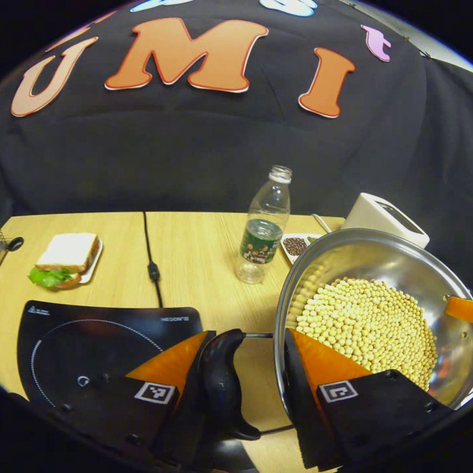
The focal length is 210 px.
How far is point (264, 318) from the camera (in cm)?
30.9
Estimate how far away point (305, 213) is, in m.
0.756
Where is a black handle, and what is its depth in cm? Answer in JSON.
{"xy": [219, 378], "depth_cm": 8.2}
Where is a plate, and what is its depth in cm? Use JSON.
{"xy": [88, 273], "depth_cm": 28.2}
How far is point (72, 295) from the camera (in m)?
0.246
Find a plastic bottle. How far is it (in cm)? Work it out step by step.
Pixel: (269, 212)
Opposite edges: (247, 219), (283, 230)
Size in pixels = √((283 − 247)² + (230 − 219)²) = 38 px
Real size ≈ 5.5 cm
Distance = focal length × real size ÷ size in pixels = 210 × 5.5 ÷ 38 = 30.4 cm
